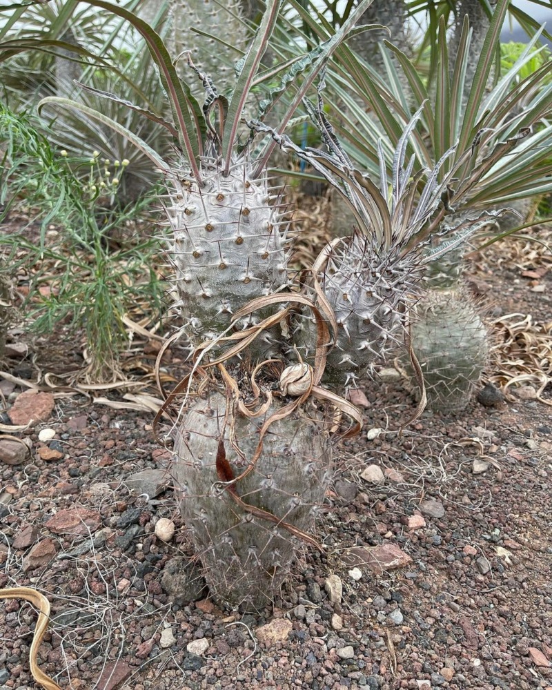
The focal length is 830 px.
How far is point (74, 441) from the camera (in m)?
1.308
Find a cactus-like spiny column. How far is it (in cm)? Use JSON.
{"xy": [265, 489], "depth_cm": 89.7}
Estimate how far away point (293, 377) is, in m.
0.887
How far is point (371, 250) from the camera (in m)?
0.894
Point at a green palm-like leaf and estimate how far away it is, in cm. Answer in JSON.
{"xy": [110, 125], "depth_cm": 91.3}
